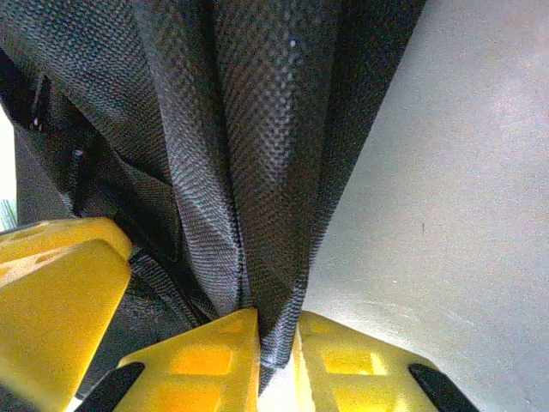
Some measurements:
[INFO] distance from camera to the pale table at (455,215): 2.9 inches.
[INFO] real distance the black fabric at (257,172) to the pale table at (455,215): 1.8 inches.
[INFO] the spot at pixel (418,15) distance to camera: 2.5 inches.
